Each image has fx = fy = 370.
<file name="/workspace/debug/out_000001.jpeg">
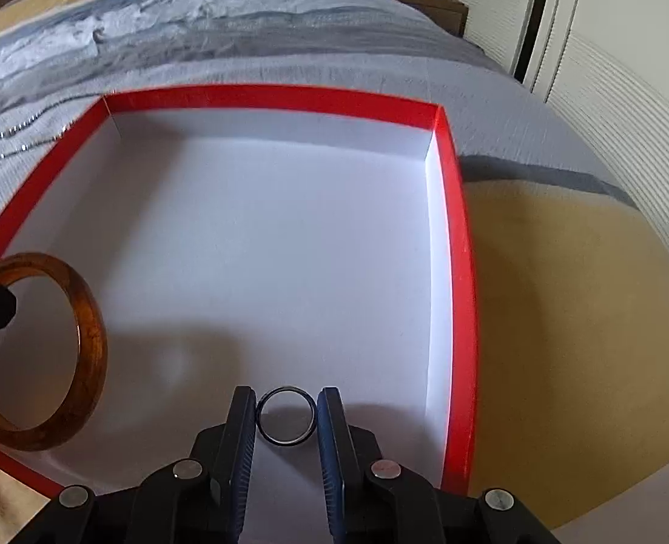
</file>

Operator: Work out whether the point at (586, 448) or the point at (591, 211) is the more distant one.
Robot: point at (591, 211)
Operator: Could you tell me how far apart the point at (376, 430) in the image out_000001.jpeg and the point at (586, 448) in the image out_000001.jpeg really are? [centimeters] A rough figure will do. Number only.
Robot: 10
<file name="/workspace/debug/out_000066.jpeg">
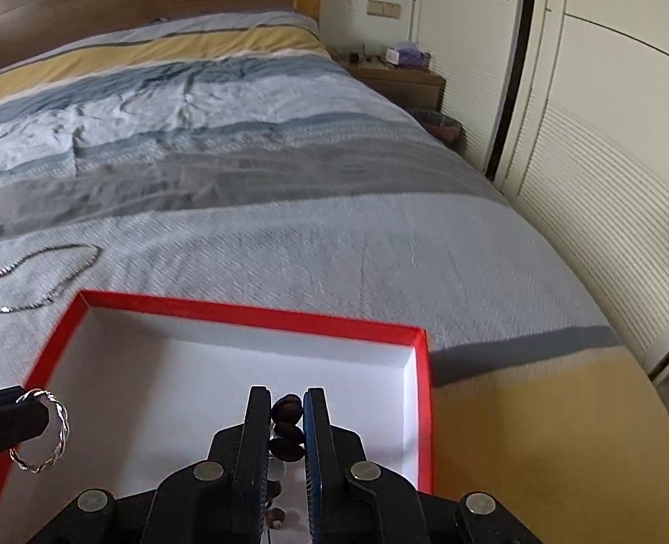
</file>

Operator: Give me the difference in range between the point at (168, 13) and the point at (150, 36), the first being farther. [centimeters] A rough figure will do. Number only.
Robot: 17
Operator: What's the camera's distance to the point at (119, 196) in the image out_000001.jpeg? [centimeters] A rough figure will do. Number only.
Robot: 18
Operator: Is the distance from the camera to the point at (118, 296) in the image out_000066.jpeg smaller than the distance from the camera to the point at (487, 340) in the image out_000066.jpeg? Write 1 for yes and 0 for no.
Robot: 1
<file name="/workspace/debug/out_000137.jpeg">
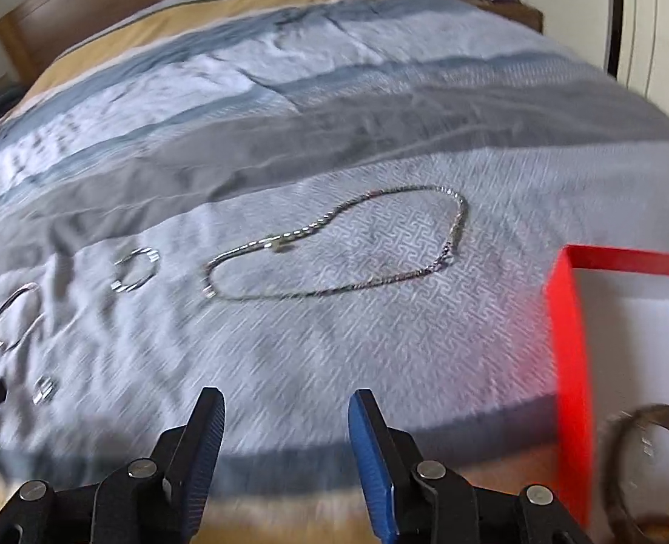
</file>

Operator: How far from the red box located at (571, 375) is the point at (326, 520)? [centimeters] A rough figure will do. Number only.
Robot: 12
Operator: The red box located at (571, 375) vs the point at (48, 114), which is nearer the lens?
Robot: red box located at (571, 375)
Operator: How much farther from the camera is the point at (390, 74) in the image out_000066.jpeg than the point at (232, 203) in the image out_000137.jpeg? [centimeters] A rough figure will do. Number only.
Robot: 114
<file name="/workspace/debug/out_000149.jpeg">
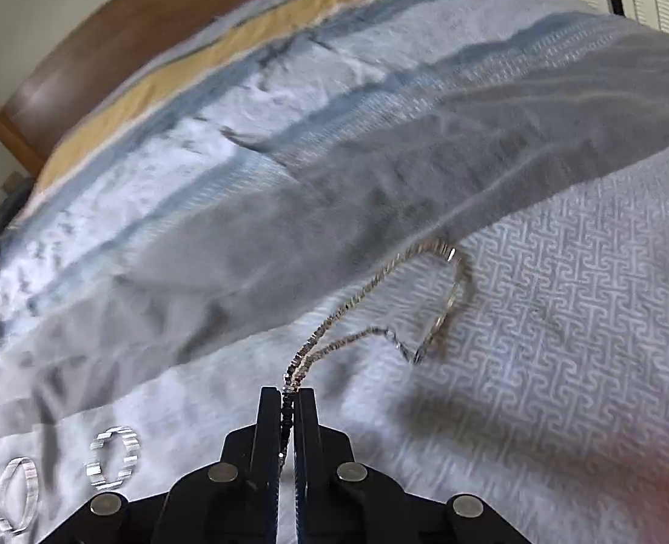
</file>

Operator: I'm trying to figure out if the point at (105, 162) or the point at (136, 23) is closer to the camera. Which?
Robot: point at (105, 162)
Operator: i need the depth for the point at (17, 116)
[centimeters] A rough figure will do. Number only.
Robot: 117
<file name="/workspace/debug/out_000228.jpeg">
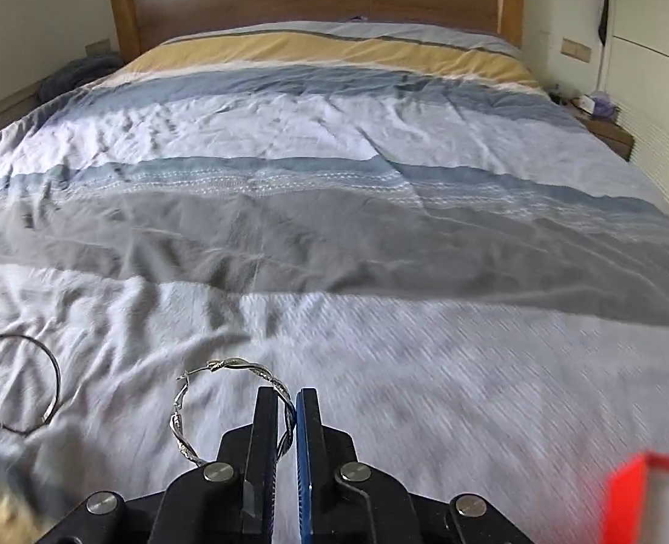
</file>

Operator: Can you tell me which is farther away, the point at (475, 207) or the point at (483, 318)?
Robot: point at (475, 207)
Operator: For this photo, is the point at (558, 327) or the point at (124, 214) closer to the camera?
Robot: point at (558, 327)
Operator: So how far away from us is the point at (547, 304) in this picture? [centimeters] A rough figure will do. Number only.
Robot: 26
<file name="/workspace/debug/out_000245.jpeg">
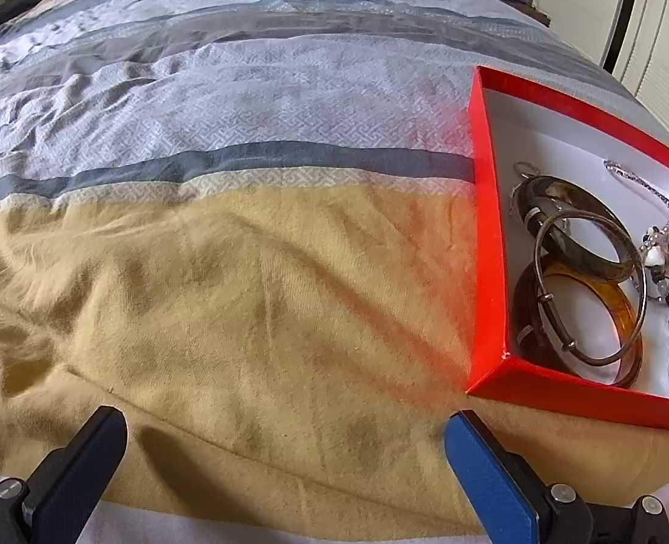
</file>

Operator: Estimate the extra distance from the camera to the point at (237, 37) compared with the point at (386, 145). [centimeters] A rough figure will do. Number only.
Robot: 11
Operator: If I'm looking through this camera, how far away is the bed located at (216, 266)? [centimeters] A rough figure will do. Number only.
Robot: 15
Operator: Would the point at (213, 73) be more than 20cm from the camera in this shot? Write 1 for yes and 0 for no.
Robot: 1
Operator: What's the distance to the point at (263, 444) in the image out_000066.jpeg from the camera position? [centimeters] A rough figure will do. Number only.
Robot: 8
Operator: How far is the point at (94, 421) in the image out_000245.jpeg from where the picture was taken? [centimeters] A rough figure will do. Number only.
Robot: 8
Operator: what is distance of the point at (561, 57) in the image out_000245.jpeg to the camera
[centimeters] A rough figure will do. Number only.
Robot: 39
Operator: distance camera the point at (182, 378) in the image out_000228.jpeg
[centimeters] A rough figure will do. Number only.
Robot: 22
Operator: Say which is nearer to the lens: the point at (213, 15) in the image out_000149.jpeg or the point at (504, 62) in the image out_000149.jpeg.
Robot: point at (504, 62) in the image out_000149.jpeg
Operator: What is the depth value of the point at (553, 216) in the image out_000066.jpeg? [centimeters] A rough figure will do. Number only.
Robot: 102
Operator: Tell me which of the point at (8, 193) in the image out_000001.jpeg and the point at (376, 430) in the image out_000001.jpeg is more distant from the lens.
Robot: point at (8, 193) in the image out_000001.jpeg
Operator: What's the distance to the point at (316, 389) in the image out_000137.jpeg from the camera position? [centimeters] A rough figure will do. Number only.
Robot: 17
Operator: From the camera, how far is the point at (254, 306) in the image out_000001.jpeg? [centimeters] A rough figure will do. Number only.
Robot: 15
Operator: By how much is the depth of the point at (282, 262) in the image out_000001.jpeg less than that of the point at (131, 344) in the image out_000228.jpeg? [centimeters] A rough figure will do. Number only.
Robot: 7
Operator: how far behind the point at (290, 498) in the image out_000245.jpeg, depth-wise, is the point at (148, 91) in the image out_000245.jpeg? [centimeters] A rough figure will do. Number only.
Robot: 15
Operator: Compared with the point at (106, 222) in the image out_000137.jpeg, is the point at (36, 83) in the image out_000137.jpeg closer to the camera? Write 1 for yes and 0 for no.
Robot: 0
